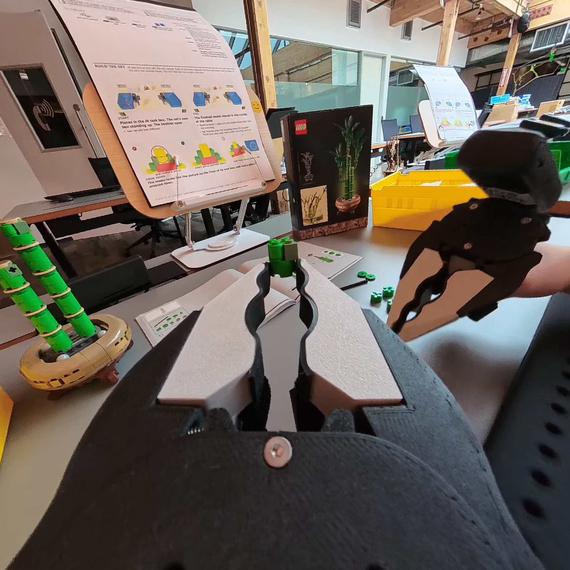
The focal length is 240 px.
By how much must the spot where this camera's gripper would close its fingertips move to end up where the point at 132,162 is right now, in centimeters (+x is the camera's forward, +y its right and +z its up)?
(26.5, -26.6, 19.9)

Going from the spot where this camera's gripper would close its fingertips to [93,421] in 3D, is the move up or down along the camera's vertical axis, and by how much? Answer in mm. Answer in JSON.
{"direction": "down", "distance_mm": 48}

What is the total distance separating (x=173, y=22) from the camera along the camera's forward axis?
1.547 feet

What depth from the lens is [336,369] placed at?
7.2 centimetres

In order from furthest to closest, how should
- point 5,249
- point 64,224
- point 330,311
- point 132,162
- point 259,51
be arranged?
point 5,249 > point 259,51 > point 64,224 > point 132,162 > point 330,311

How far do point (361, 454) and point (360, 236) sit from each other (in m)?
0.577

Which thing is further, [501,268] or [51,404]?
[51,404]

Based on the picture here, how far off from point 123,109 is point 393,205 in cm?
57.0

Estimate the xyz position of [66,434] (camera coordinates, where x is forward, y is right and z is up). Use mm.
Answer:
(232, -212, -145)

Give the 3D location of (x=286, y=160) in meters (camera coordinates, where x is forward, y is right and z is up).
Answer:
(0.553, 0.002, 0.288)

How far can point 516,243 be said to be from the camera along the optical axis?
19.5 cm

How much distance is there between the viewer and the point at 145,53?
0.429 metres

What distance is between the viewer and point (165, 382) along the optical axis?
6.8cm

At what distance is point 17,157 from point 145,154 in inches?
168.99

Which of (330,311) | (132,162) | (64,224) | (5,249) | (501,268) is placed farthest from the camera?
(5,249)

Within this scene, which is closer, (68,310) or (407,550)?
(407,550)

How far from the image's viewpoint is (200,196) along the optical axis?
18.45 inches

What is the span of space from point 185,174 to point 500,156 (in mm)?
472

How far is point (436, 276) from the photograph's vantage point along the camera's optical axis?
0.227 metres

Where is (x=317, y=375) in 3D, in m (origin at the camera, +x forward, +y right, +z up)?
(0.070, 0.010, -0.026)

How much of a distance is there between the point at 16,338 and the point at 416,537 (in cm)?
56.2

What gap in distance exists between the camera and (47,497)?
0.189 metres

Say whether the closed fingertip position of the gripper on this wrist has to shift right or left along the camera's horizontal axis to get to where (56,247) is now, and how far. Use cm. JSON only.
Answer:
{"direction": "left", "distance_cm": 144.2}

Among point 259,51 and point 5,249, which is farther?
point 5,249

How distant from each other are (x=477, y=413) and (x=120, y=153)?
0.596m

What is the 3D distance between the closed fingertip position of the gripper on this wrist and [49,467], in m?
0.274

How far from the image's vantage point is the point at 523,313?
30.0 centimetres
